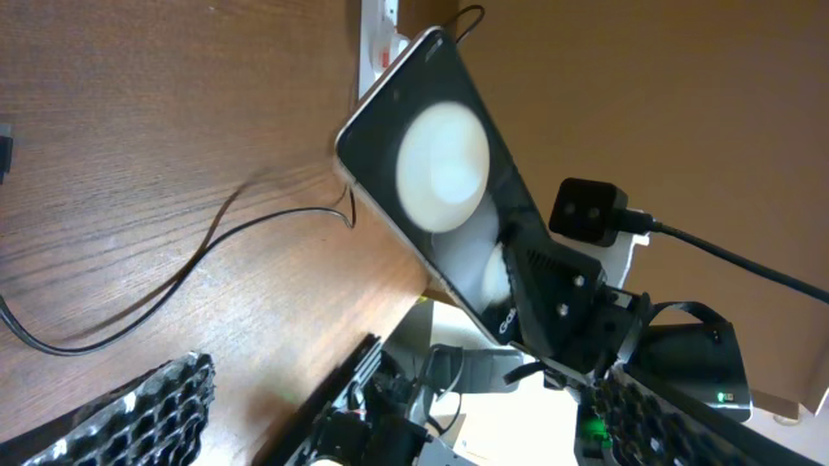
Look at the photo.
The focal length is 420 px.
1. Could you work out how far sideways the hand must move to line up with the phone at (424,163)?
0.4 centimetres to the right
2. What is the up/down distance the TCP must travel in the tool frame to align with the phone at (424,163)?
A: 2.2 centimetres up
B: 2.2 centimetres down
A
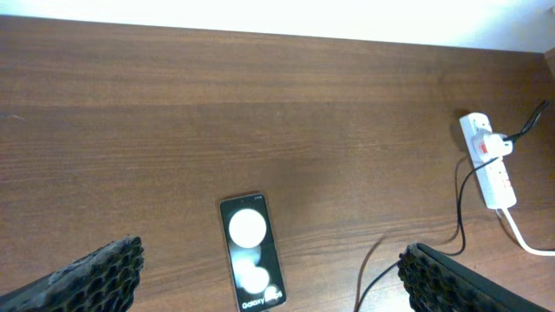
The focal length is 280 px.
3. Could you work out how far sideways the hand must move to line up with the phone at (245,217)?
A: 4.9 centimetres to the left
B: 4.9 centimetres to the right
A
